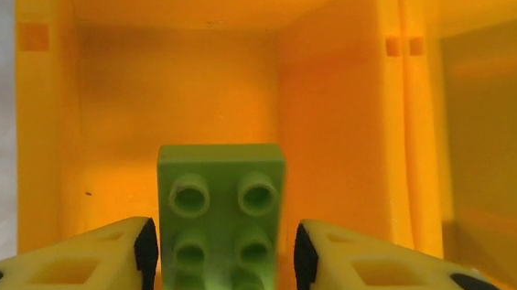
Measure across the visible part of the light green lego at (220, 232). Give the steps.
Real size ≈ 3.0 cm
Edges: (159, 232), (277, 232)
Size in the image = 277 - 159 = 118 px
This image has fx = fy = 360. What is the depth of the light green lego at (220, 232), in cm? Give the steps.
Depth = focal length · real size / size in the image = 360 · 3.0 / 118 = 9.2 cm
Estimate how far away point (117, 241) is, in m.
0.076
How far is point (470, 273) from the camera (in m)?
0.064
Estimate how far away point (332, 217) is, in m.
0.148
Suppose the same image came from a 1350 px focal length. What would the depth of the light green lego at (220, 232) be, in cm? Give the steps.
Depth = focal length · real size / size in the image = 1350 · 3.0 / 118 = 34.3 cm
